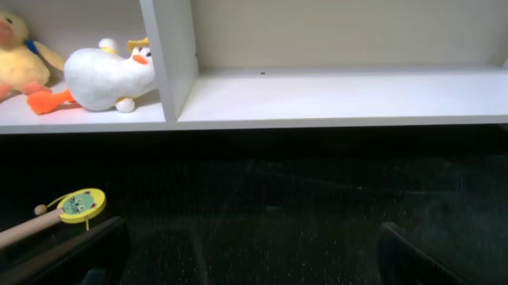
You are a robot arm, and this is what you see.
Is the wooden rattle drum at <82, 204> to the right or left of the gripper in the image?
Left.
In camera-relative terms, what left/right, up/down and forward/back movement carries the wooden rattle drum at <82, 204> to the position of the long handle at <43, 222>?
Left by 0.028 m, down by 0.014 m and back by 0.022 m.
